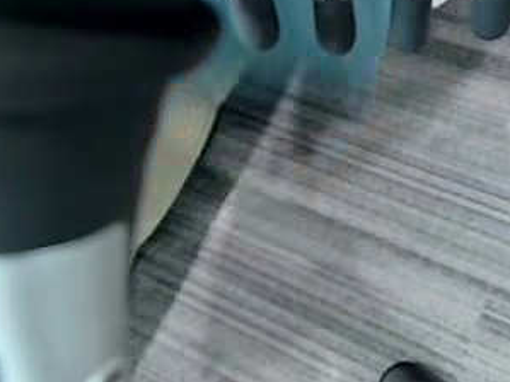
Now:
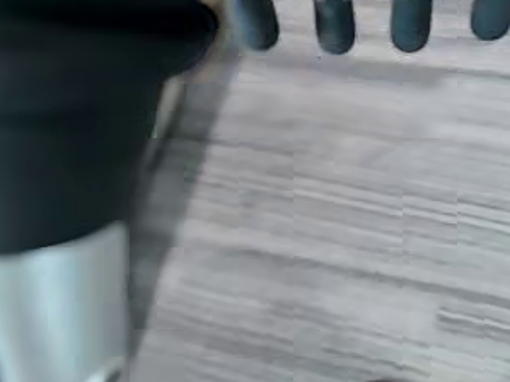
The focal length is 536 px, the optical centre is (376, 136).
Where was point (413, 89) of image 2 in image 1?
[496, 81]
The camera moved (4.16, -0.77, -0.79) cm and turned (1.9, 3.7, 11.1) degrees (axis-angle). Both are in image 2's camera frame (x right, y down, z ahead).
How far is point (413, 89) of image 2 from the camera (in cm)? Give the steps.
In image 1: (496, 81)
Lens distortion: small
Without the rotation = (496, 81) rotated by (-1.9, -3.7, -11.1) degrees = (449, 81)
Shift in x = 449 - 413 = 36 px
Pixels from centre = 449 - 376 = 73 px
Depth = (focal length * move right - pixels from centre * move ahead) / shift = (536 * 4.16 - 73 * (-0.79)) / 36 = (2229.76 - (-57.67)) / 36 = 2287.43 / 36 = 63.5 cm
